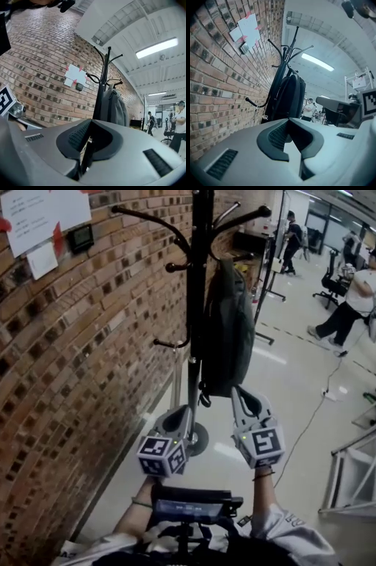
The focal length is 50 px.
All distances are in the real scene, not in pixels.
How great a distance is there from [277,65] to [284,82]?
143.5cm

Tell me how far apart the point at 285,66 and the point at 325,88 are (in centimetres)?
447.1

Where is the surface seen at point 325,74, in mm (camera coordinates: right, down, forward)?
(2106, -899, 2194)

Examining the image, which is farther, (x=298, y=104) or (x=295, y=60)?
(x=295, y=60)

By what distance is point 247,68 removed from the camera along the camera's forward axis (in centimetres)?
50.5

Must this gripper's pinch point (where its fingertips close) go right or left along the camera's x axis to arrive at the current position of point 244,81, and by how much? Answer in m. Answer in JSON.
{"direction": "left", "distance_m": 0.446}

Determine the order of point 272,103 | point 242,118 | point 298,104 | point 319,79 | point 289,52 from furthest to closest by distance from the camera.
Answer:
point 319,79 > point 242,118 > point 289,52 > point 272,103 > point 298,104

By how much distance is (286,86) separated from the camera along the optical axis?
29.8 centimetres

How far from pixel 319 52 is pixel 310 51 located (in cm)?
27.7

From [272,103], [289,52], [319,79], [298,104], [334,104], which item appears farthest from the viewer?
[319,79]

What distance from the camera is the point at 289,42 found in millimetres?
1347

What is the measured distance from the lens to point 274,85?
13.06 inches

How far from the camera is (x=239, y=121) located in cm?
60.8

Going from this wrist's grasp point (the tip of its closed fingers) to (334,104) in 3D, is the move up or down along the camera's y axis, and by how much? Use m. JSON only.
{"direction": "up", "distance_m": 0.021}

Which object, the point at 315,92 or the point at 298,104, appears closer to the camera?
the point at 298,104

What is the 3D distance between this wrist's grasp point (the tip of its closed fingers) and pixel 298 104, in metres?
0.164

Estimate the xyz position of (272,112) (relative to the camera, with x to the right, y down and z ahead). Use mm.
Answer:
(-60, 114, 304)

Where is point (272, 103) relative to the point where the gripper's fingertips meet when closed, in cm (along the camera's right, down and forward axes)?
(-7.9, 0.9, 20.7)

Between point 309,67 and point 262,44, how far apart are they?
2263 millimetres

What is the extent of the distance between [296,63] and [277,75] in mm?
2329

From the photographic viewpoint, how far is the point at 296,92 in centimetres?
26.6

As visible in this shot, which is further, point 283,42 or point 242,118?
point 283,42

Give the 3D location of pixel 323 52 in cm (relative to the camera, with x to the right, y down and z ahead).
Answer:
(125.7, -129.1, 122.3)

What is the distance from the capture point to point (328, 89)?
3.462 m

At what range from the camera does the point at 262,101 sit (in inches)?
53.44

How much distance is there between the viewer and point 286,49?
25.2 cm

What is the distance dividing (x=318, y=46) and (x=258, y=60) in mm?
1705
